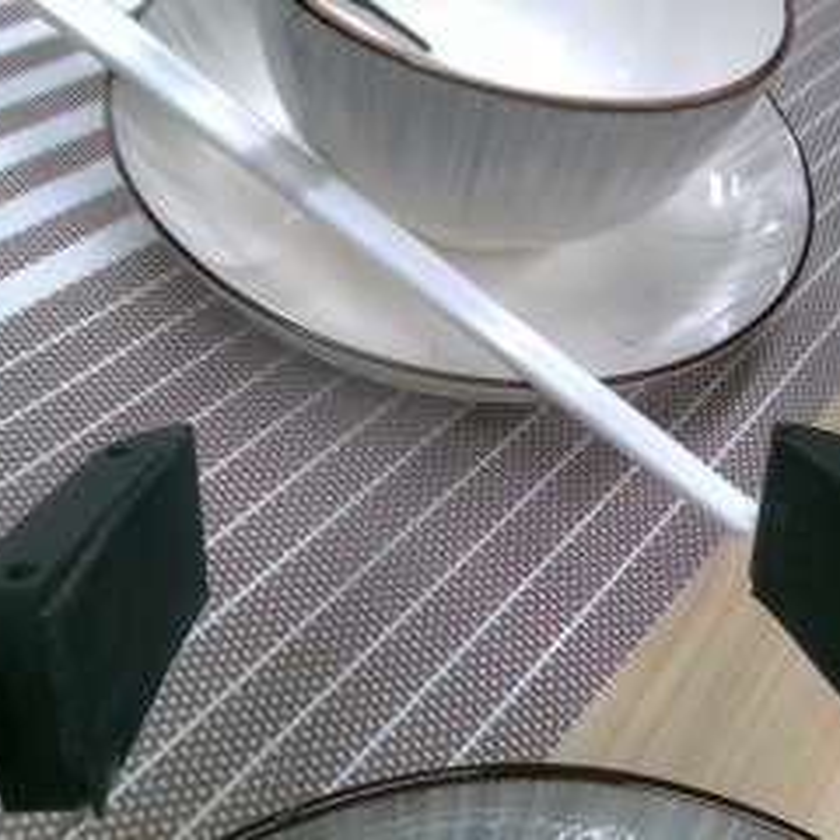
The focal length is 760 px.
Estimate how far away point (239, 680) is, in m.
0.143
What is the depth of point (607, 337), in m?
0.185
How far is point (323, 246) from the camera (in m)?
0.194
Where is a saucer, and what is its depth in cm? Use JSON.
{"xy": [645, 295], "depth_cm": 19.7}
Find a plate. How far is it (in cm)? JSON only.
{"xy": [502, 799], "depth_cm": 10.2}
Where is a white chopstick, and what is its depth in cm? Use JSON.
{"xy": [239, 134], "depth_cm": 15.4}
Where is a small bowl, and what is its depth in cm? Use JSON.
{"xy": [516, 134], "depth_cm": 13.3}
